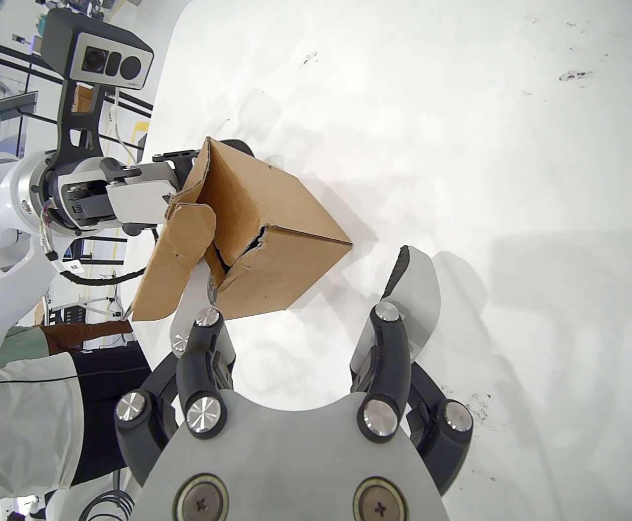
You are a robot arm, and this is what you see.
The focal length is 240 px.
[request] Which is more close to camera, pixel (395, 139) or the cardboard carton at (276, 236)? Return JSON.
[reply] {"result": "cardboard carton at (276, 236)"}
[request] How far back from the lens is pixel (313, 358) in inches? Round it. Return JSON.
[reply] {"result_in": 7}
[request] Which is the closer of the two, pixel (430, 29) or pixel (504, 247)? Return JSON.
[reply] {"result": "pixel (504, 247)"}
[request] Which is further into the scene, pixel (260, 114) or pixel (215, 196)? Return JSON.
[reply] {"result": "pixel (260, 114)"}
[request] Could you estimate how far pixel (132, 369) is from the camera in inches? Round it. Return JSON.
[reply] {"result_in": 27}
